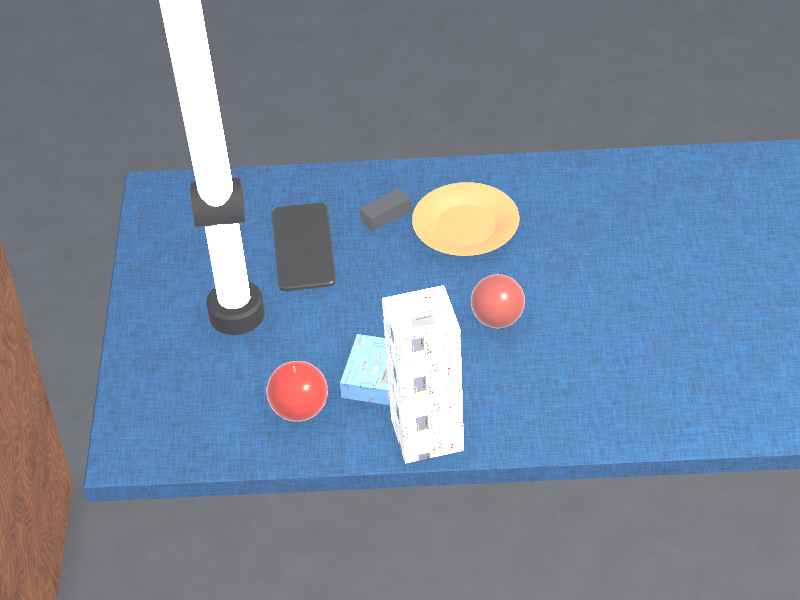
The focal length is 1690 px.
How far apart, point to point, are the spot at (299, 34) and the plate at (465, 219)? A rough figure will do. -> The segment joining the spot at (299, 34) and the plate at (465, 219) has a length of 5 feet.
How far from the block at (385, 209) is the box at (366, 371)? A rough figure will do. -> The estimated distance from the block at (385, 209) to the box at (366, 371) is 1 foot.
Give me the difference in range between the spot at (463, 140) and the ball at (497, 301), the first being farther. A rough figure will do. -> The camera's distance to the spot at (463, 140) is greater than its distance to the ball at (497, 301) by 4 feet.
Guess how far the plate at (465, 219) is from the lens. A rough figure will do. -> The estimated depth of the plate at (465, 219) from the camera is 7 feet.
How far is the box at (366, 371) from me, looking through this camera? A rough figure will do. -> The camera is separated from the box at (366, 371) by 7 feet.
